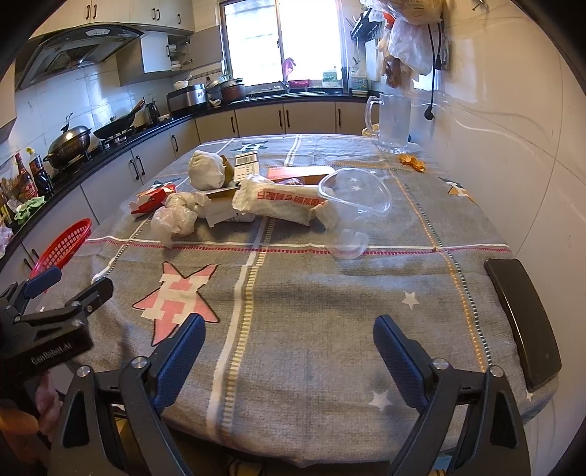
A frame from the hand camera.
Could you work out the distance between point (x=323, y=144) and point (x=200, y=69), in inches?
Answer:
Roughly 81.9 inches
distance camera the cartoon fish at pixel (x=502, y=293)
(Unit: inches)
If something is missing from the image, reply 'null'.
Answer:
null
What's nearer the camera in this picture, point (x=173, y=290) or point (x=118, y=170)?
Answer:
Point (x=173, y=290)
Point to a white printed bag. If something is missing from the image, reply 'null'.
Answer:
(x=282, y=203)
